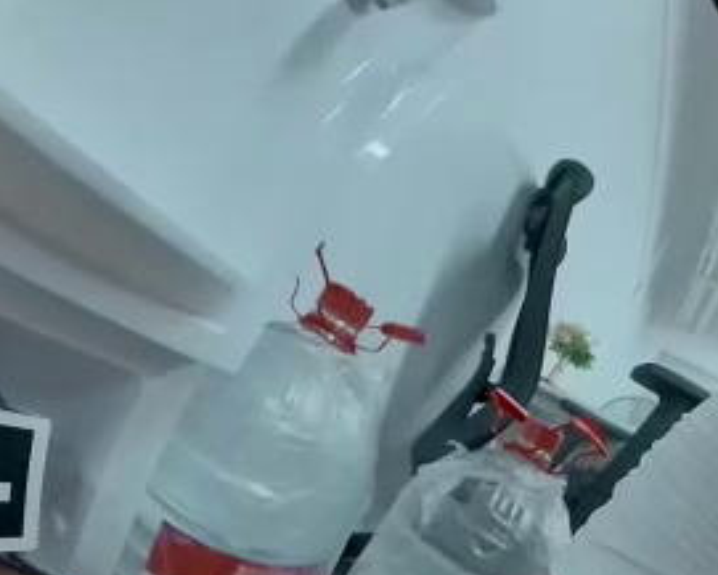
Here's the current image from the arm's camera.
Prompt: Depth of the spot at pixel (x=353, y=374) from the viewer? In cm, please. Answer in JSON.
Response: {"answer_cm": 41.4}

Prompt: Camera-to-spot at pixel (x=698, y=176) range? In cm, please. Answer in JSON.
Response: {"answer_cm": 210.9}

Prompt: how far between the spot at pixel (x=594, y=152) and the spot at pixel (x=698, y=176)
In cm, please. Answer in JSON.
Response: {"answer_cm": 165.0}

